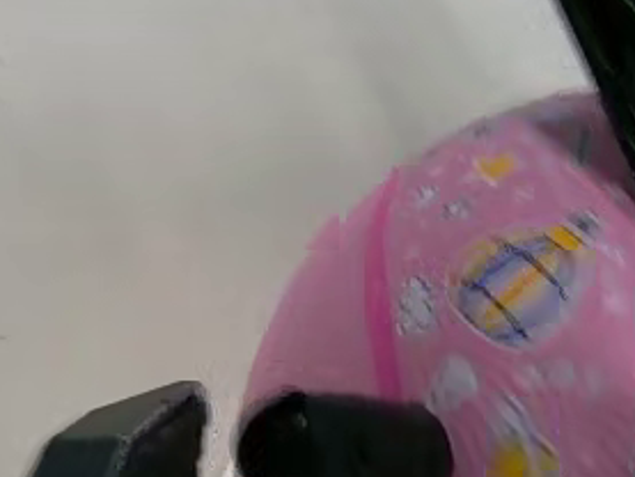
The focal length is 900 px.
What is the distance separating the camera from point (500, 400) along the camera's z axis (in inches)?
4.70

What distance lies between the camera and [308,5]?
0.483 metres

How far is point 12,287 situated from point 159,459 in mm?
216

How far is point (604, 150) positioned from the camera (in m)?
0.137

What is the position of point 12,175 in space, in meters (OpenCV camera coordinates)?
(-0.104, -0.021, 0.314)

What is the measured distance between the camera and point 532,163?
0.463 feet

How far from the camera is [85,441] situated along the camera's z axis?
0.075 m

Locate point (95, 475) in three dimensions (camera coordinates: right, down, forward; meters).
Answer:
(-0.018, 0.019, 0.070)

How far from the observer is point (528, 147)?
0.145 meters

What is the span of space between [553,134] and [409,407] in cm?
5.3

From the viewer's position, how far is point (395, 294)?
0.141m

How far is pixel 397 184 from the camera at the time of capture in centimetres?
16.0

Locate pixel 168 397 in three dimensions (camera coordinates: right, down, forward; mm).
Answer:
(-16, 17, 93)

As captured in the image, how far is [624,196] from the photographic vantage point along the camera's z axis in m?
0.131
